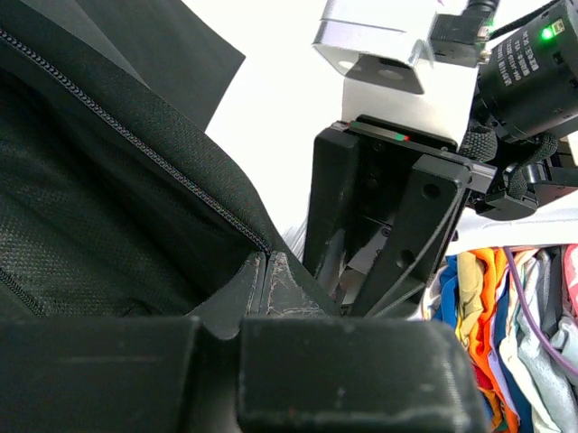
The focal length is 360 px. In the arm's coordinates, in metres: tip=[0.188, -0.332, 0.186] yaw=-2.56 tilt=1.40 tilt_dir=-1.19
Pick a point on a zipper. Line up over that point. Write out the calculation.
Zipper: at (136, 145)
Spot straight below the gripper: (98, 307)
Error right in the picture ≈ -0.057 m (as if seen from straight overhead; perspective puts the point's pixel right of the landing spot)
Error up in the picture ≈ 0.036 m
Picture right, in the arm's axes = (cos(yaw), sin(yaw)) = (cos(-2.56), sin(-2.56)) = (-0.836, -0.549)
Picture up, in the arm's axes = (-sin(yaw), cos(yaw)) = (0.549, -0.836)
Move = error right · picture right + error up · picture up = -0.057 · (-0.836, -0.549) + 0.036 · (0.549, -0.836) = (0.067, 0.001) m
New position = tip + move = (0.188, -0.332) + (0.067, 0.001) = (0.255, -0.331) m
Length of the move = √(0.067² + 0.001²) = 0.067 m
Already lined up (within 0.02 m)? 0.067 ≥ 0.02, so no
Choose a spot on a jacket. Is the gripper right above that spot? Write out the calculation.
Jacket: at (109, 226)
Spot straight below the gripper: (98, 307)
Error right in the picture ≈ -0.040 m (as if seen from straight overhead; perspective puts the point's pixel right of the landing spot)
Error up in the picture ≈ 0.023 m
Picture right, in the arm's axes = (cos(yaw), sin(yaw)) = (cos(-2.56), sin(-2.56)) = (-0.836, -0.549)
Picture up, in the arm's axes = (-sin(yaw), cos(yaw)) = (0.549, -0.836)
Move = error right · picture right + error up · picture up = -0.040 · (-0.836, -0.549) + 0.023 · (0.549, -0.836) = (0.046, 0.003) m
New position = tip + move = (0.188, -0.332) + (0.046, 0.003) = (0.234, -0.329) m
Length of the move = √(0.046² + 0.003²) = 0.046 m
Lined up (within 0.02 m)? 0.046 ≥ 0.02, so no
